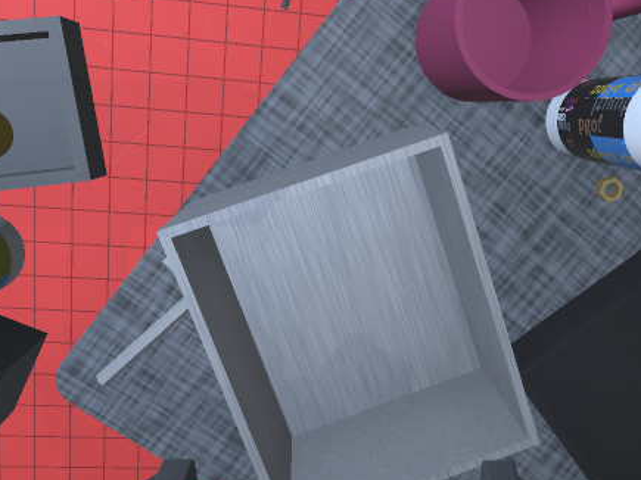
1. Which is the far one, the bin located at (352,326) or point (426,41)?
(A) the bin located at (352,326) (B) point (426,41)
(A) the bin located at (352,326)
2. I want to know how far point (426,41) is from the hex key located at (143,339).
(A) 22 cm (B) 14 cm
(A) 22 cm
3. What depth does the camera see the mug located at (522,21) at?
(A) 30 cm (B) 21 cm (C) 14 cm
(A) 30 cm
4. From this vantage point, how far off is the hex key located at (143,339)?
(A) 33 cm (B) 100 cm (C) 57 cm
(A) 33 cm
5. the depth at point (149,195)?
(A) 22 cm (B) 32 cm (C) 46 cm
(B) 32 cm
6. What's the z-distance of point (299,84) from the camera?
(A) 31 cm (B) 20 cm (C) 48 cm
(A) 31 cm
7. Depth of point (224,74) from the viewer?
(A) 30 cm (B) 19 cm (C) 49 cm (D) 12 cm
(A) 30 cm
